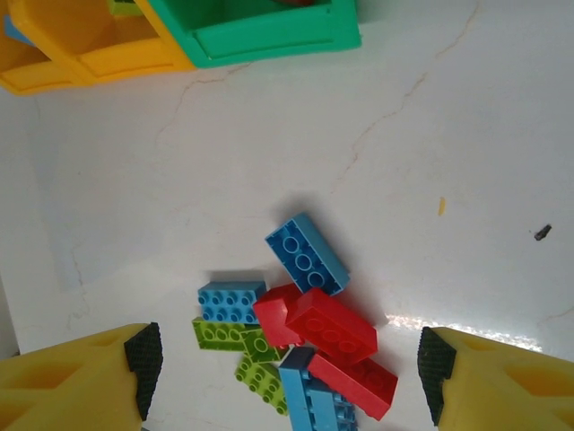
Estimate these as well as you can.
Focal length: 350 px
### Does the blue lego at (226, 301) measure wider than 2.8 inches across?
no

### I'm curious how wide the blue brick at (300, 246) is. I need it in inches.
approx. 1.4 inches

### length the blue brick at (300, 246) please
I need it in inches.
approx. 2.5 inches

### Is it the bright green bin at (218, 31) or the blue brick at (300, 246) that's farther from the camera?
the blue brick

